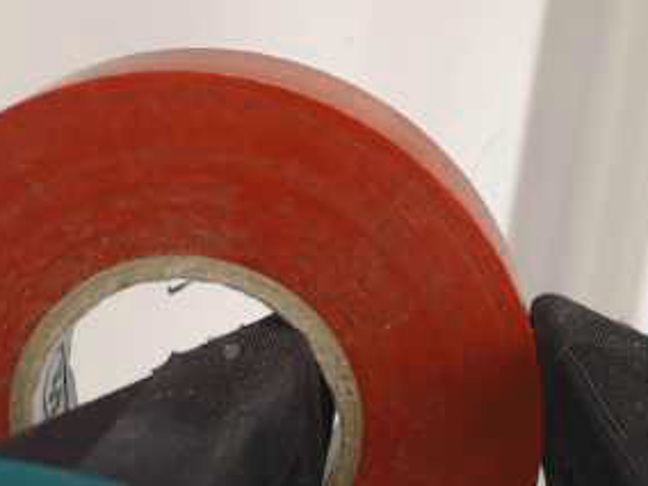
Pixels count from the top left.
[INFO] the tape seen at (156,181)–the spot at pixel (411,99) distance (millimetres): 236
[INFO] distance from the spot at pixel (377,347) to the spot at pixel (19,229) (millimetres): 37
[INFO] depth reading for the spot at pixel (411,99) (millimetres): 371
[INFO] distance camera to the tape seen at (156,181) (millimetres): 140
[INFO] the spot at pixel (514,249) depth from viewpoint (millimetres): 370
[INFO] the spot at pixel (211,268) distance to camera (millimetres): 143
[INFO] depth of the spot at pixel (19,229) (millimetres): 143
